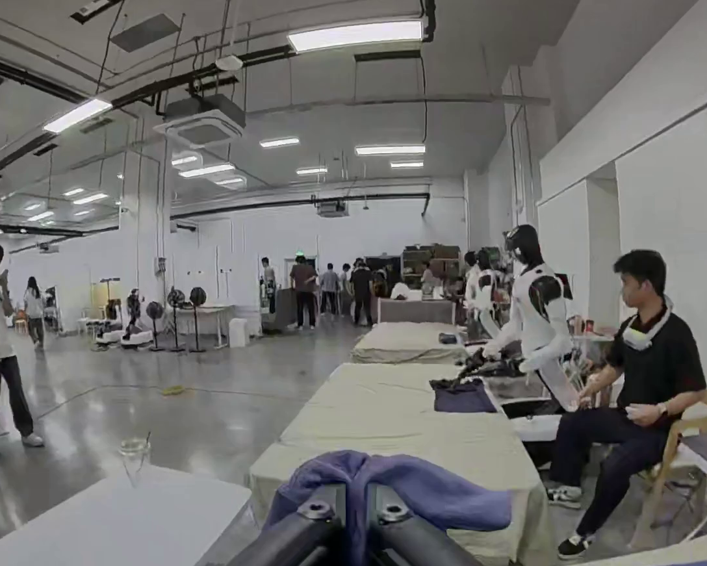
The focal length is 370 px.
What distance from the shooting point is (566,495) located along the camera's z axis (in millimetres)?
1465

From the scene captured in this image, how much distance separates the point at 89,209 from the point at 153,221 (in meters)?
1.943

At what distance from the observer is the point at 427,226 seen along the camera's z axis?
7.334 metres

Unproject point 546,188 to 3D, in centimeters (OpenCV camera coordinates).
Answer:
(273.3, -141.9, 475.7)

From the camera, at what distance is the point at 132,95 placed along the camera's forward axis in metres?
3.694

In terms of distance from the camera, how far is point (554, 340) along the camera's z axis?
1.865 m

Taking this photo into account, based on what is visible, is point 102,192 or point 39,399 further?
point 102,192

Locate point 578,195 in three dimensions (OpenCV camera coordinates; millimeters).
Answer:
(2516, -1051, 3623)

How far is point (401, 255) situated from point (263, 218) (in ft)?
9.775

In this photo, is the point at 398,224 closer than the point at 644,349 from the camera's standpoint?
No

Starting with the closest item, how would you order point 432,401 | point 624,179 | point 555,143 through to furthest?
point 432,401
point 624,179
point 555,143

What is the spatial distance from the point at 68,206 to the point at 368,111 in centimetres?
709.6

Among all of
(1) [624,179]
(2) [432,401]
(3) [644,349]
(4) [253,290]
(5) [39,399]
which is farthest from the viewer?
(4) [253,290]

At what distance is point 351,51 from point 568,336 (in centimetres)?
591.1

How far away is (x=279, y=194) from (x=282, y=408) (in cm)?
564.0

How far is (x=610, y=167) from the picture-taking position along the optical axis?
287.7 centimetres

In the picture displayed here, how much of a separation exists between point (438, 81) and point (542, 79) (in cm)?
197.0

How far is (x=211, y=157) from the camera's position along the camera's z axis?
700.4 centimetres

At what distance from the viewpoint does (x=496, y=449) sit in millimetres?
1400

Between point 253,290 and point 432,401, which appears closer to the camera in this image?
point 432,401

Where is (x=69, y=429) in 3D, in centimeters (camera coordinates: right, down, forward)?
(-260.8, 124.9, 253.0)

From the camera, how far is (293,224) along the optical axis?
754.9cm

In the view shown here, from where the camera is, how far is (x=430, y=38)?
9.963 ft
